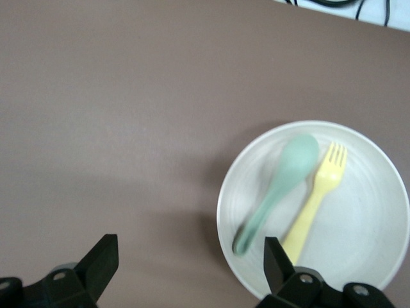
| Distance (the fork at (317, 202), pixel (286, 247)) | 60 millimeters |
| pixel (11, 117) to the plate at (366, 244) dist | 432 millimeters |
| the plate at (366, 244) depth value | 272 millimeters |
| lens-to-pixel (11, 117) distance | 290 millimeters |
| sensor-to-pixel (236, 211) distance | 279 millimeters |
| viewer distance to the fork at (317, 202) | 272 millimeters |
